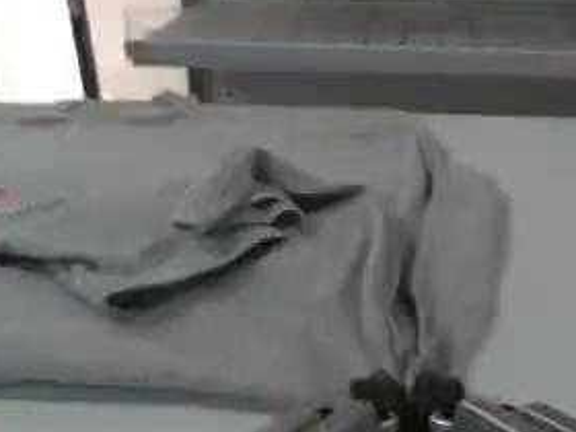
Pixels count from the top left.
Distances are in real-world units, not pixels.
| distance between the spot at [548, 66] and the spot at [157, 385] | 34.6 inches |
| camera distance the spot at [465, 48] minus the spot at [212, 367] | 29.1 inches |
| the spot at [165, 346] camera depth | 10.2 inches |
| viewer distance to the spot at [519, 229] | 13.0 inches |
